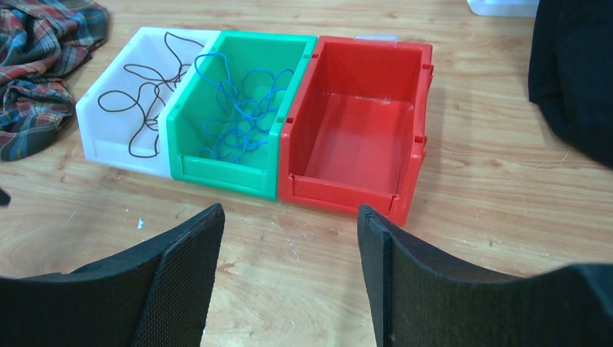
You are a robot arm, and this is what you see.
- Tell me the sideways distance I'd have to cover to line up with the green plastic bin seen at x=275, y=52.
(A) 1 inch left
(B) 1 inch right
- A
- Is the white plastic bin seen at x=109, y=119 less than 23 inches away from the gripper tips or not?
(A) Yes
(B) No
- A
- what's the forward distance to the green plastic bin seen at x=275, y=52 from the fingertips along the gripper's axis
(A) 38 inches
(B) 20 inches
(C) 10 inches
- C
